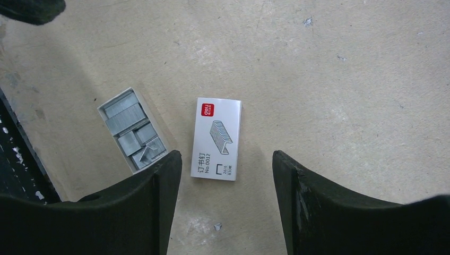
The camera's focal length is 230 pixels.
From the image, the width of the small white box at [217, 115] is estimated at 0.03 meters.
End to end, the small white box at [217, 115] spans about 0.05 meters.
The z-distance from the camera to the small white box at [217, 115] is 0.15 meters.
